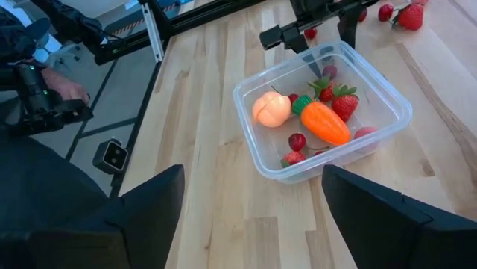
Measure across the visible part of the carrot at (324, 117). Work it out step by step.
Physical span ≈ 3.6 cm
Edge pixels: (311, 131), (332, 110)
Apparent span = √((332 − 311)² + (131 − 110)²) = 30 px
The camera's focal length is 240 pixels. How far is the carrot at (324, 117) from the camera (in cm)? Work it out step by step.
Distance from the camera = focal length × physical span / apparent span = 240 × 3.6 / 30 = 28.8 cm
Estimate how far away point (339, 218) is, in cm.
9.4
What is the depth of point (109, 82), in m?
2.764
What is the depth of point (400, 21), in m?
0.383
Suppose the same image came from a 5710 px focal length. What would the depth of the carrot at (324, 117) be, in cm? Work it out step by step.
Distance from the camera = focal length × physical span / apparent span = 5710 × 3.6 / 30 = 685.2 cm
